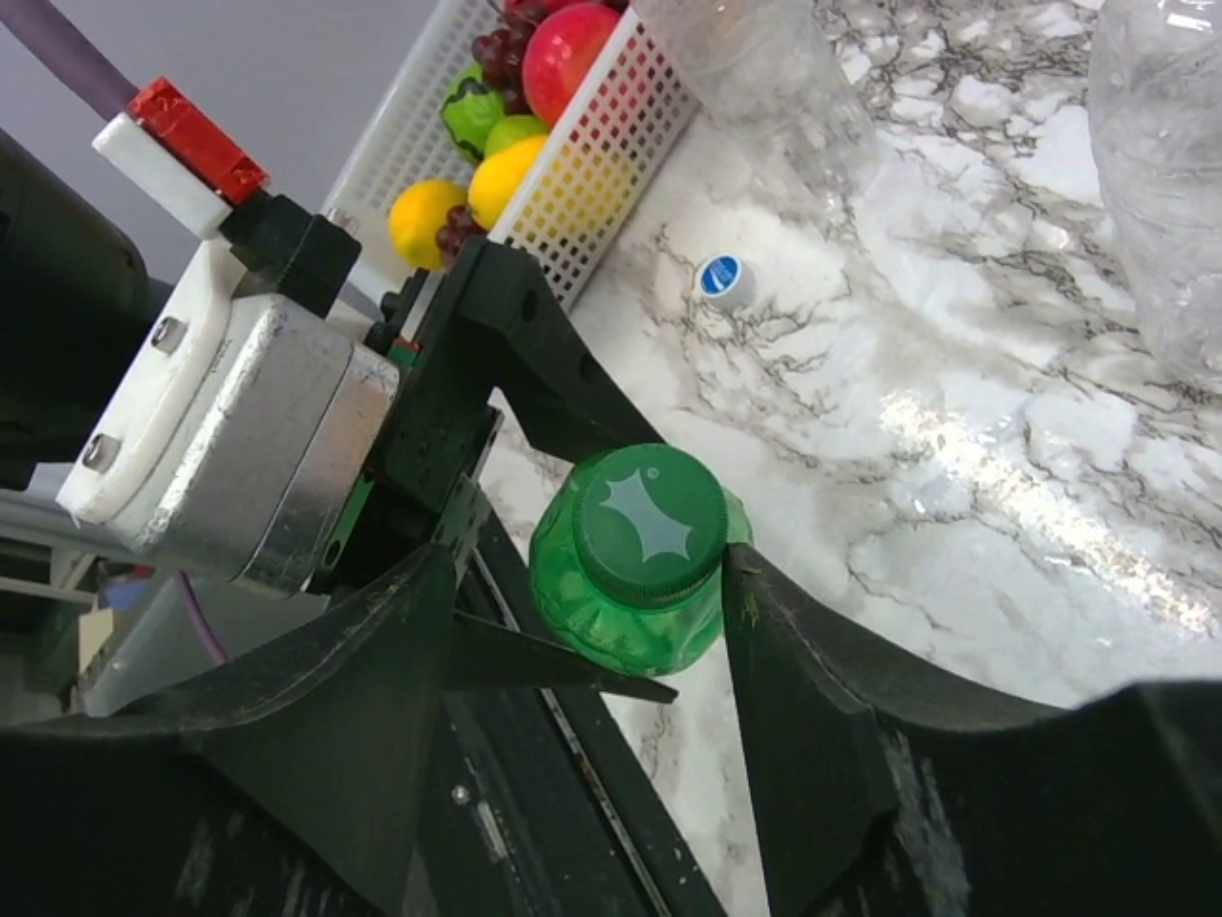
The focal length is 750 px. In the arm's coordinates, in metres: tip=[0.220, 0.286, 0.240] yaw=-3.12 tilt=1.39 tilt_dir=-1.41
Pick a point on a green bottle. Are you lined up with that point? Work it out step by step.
Green bottle: at (638, 526)
Spot straight below the gripper: (585, 561)
Gap right in the picture ≈ 0.015 m
Gap up in the picture ≈ 0.003 m
Picture right, in the arm's axes = (cos(yaw), sin(yaw)) = (cos(-3.12), sin(-3.12)) = (-1.000, -0.022)
Picture up, in the arm's axes = (-sin(yaw), cos(yaw)) = (0.022, -1.000)
Move = gap right × picture right + gap up × picture up = 0.015 × (-1.000, -0.022) + 0.003 × (0.022, -1.000) = (-0.015, -0.003) m
Goal = tip + move = (0.220, 0.286) + (-0.015, -0.003) = (0.205, 0.283) m
Length of the move = √((-0.015)² + (-0.003)²) = 0.015 m
Lined up (within 0.02 m)? 0.015 < 0.02, so yes
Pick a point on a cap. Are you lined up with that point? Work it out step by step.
Cap: at (722, 277)
Spot straight below the gripper: (585, 561)
Gap right in the picture ≈ -0.063 m, after correcting for the viewing angle (in raw pixels, the point is right of the landing spot)
Gap up in the picture ≈ 0.242 m
Picture right, in the arm's axes = (cos(yaw), sin(yaw)) = (cos(-3.12), sin(-3.12)) = (-1.000, -0.022)
Picture up, in the arm's axes = (-sin(yaw), cos(yaw)) = (0.022, -1.000)
Move = gap right × picture right + gap up × picture up = -0.063 × (-1.000, -0.022) + 0.242 × (0.022, -1.000) = (0.068, -0.241) m
Goal = tip + move = (0.220, 0.286) + (0.068, -0.241) = (0.288, 0.045) m
Length of the move = √(0.068² + (-0.241)²) = 0.250 m
Lined up (within 0.02 m)? 0.250 ≥ 0.02, so no
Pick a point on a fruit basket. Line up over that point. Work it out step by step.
Fruit basket: at (631, 109)
Spot straight below the gripper: (585, 561)
Gap right in the picture ≈ -0.088 m, after correcting for the viewing angle (in raw pixels, the point is right of the landing spot)
Gap up in the picture ≈ 0.357 m
Picture right, in the arm's axes = (cos(yaw), sin(yaw)) = (cos(-3.12), sin(-3.12)) = (-1.000, -0.022)
Picture up, in the arm's axes = (-sin(yaw), cos(yaw)) = (0.022, -1.000)
Move = gap right × picture right + gap up × picture up = -0.088 × (-1.000, -0.022) + 0.357 × (0.022, -1.000) = (0.096, -0.355) m
Goal = tip + move = (0.220, 0.286) + (0.096, -0.355) = (0.316, -0.069) m
Length of the move = √(0.096² + (-0.355)²) = 0.368 m
Lined up before moving (within 0.02 m)? 0.368 ≥ 0.02, so no
